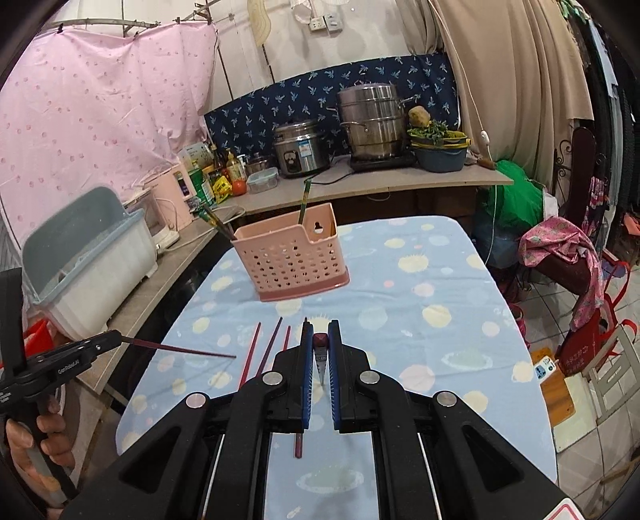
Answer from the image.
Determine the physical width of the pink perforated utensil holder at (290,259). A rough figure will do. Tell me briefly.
Width-wise, the pink perforated utensil holder at (290,259) comes in at 179 millimeters.
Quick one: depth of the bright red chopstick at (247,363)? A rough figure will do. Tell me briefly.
Along the camera's viewing axis, the bright red chopstick at (247,363) is 370 millimeters out.
